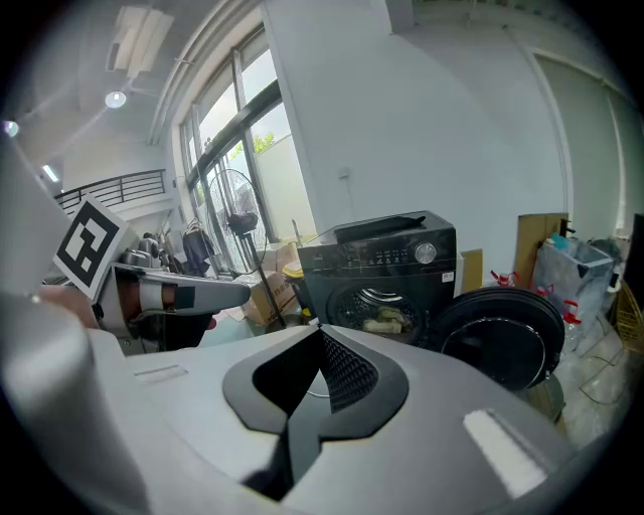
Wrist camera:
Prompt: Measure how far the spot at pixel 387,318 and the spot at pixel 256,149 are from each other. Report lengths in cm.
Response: 241.2

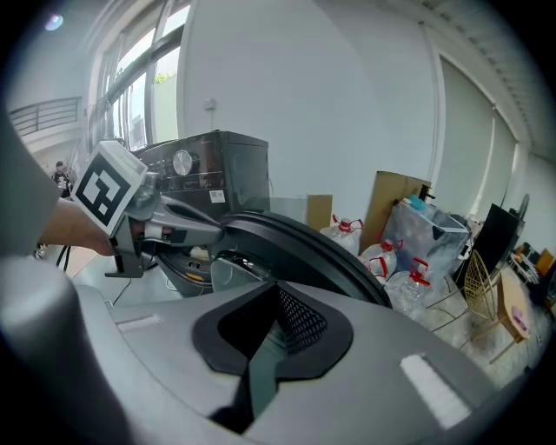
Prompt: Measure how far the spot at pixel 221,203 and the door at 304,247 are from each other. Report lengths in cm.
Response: 26.0

